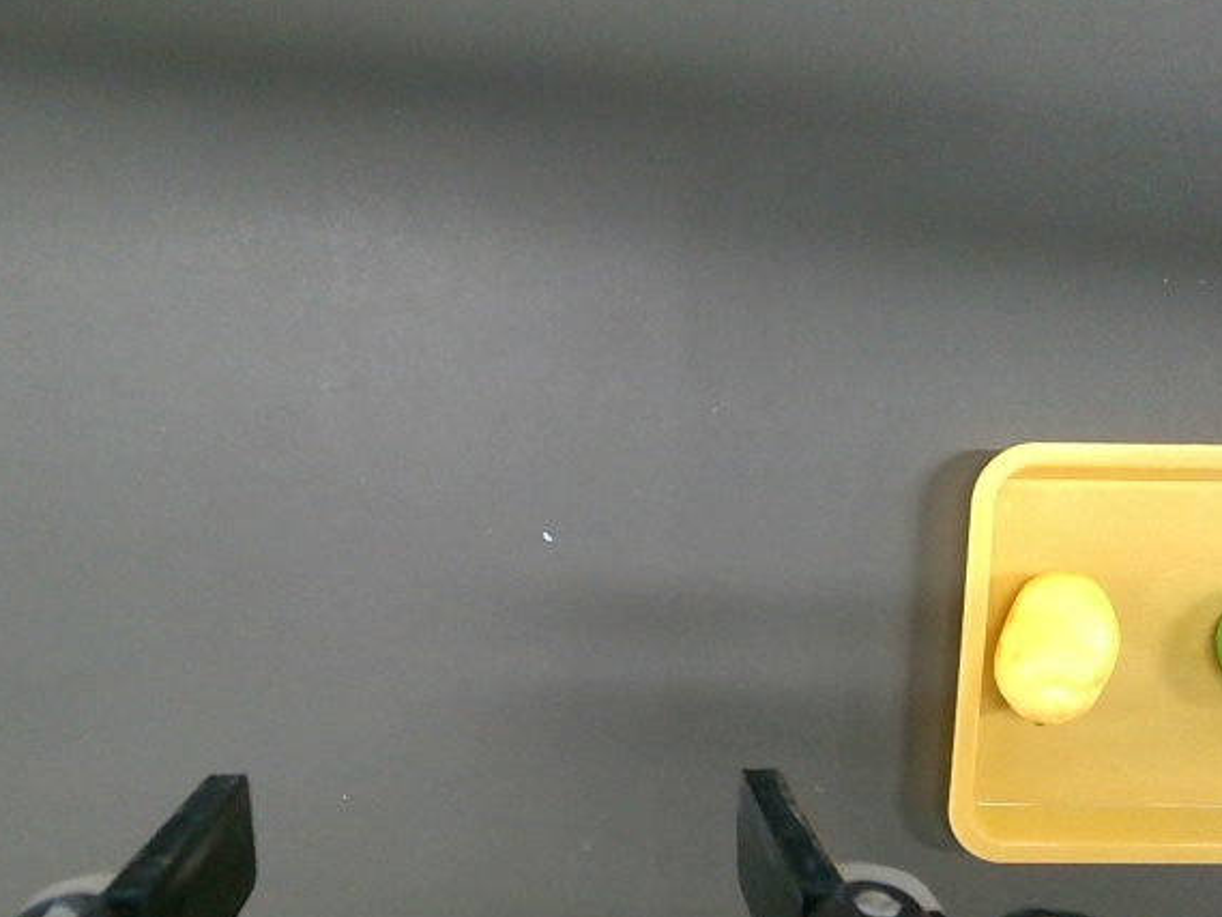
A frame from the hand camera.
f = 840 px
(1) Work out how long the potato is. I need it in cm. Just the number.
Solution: 9.4
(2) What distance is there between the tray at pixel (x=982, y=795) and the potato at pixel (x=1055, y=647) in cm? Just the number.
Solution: 12.1
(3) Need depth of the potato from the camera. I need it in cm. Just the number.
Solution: 48.3
